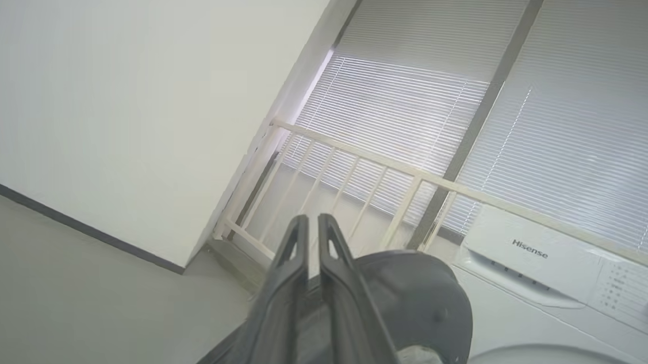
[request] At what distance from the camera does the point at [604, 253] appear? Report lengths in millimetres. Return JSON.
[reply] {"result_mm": 433}
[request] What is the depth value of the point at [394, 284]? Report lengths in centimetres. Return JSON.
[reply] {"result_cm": 24}
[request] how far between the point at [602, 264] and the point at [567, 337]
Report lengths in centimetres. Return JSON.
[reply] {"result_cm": 13}
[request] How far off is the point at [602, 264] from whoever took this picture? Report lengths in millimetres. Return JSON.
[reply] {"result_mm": 426}
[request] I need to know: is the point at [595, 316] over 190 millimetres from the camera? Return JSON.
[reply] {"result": true}
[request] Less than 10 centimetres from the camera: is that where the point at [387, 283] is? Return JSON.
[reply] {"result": false}
